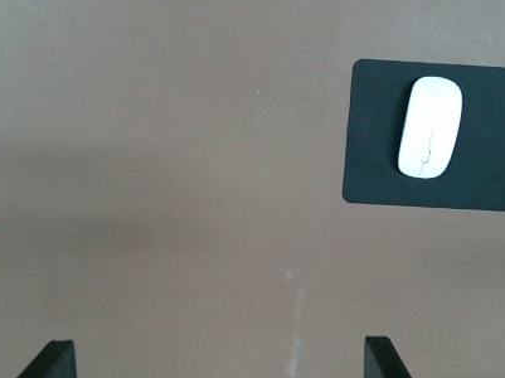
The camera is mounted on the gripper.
the mouse distance from viewpoint (centimetres):
53
longest side of the mouse (centimetres):
11
estimated width of the mouse (centimetres):
6
